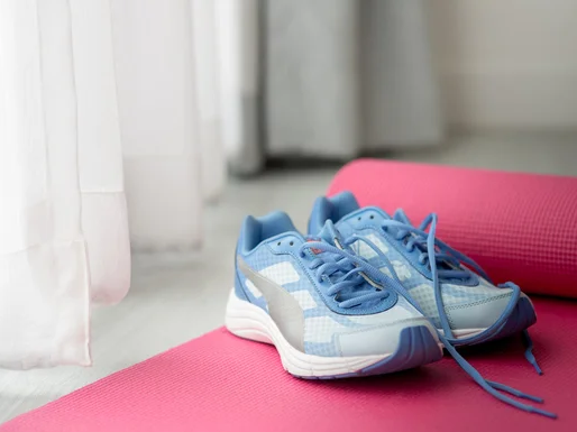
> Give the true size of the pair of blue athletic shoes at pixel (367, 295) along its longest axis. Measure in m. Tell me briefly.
Roughly 0.27 m.
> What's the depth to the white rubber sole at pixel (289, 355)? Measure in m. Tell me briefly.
About 1.27 m from the camera.
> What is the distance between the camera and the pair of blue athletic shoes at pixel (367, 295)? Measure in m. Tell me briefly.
Close to 1.25 m.
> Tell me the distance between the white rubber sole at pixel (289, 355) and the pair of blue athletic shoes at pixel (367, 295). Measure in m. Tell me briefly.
Around 0.09 m, point to point.
